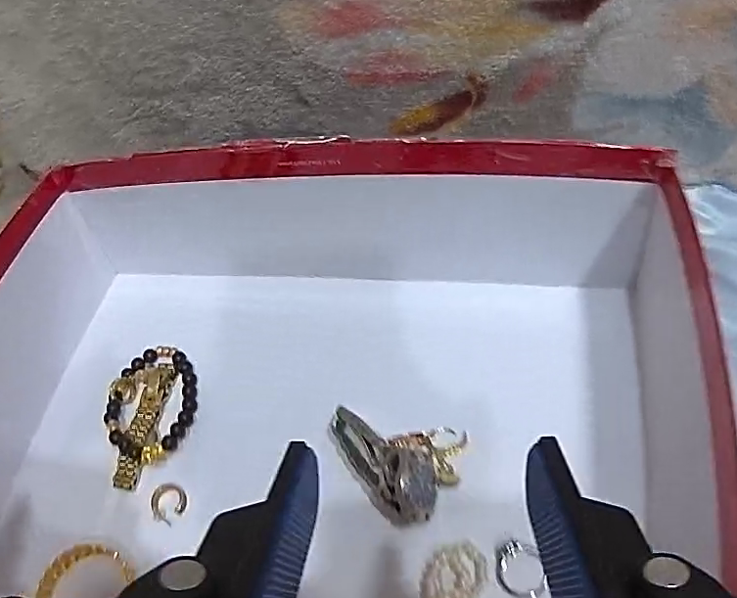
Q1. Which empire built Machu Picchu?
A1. The Inca Empire

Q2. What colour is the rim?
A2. The rim is red.

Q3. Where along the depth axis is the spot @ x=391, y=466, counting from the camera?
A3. ~254 mm

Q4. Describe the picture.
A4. A two-fingered gripper reaches into a shallow white-lined box holding bracelets, rings and other jewellery, with a patterned fuzzy fabric behind it.

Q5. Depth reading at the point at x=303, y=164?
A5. ~286 mm

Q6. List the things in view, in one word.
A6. Jewellery

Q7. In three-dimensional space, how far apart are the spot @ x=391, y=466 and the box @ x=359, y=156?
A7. ~140 mm

